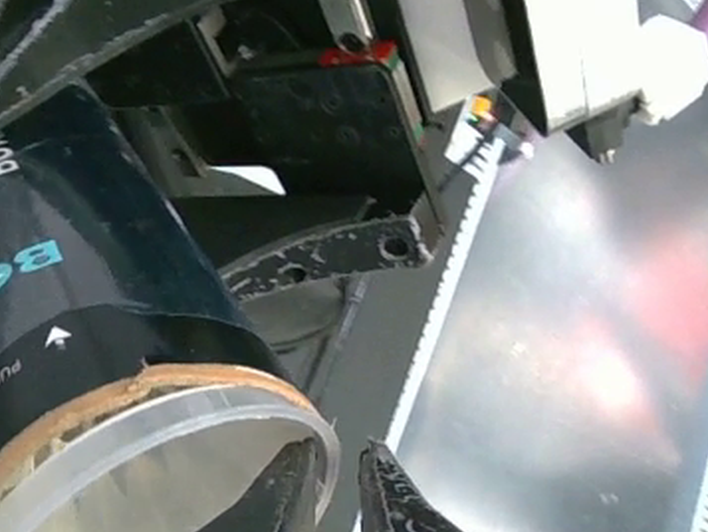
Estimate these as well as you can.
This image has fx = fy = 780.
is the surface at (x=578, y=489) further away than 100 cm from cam no
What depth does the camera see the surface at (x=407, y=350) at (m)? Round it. 0.55 m
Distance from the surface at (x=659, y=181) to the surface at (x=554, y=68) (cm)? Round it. 62 cm
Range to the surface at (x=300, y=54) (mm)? 215 mm
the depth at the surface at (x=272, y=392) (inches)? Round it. 5 in
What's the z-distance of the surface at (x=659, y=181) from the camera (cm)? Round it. 74 cm
